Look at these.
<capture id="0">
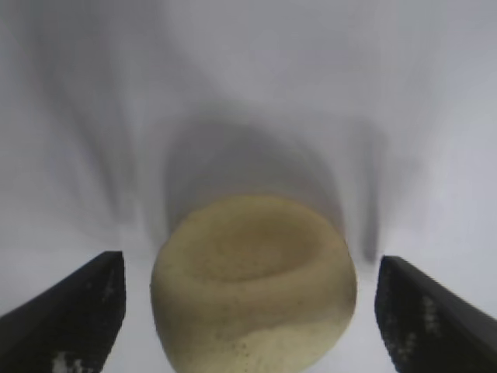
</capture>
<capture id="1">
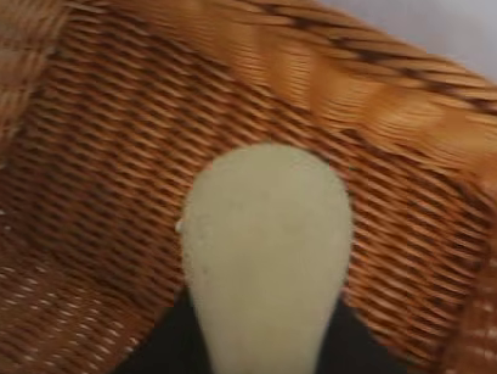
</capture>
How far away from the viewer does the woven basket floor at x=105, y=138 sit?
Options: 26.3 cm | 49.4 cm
26.3 cm
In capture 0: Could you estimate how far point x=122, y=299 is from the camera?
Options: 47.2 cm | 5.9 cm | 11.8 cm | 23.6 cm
11.8 cm
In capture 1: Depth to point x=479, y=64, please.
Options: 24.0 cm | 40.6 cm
24.0 cm
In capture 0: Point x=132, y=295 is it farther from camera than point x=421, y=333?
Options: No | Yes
Yes
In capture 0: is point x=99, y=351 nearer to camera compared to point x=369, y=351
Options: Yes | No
Yes
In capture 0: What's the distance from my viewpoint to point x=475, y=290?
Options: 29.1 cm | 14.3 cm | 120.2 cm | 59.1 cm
14.3 cm
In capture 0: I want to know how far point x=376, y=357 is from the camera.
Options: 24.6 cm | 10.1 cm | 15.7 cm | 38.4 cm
15.7 cm
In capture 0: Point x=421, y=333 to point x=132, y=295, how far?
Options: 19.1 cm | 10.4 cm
10.4 cm
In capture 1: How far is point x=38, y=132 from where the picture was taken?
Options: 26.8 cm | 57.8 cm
26.8 cm
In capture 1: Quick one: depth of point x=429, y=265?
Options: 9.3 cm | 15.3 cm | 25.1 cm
25.1 cm
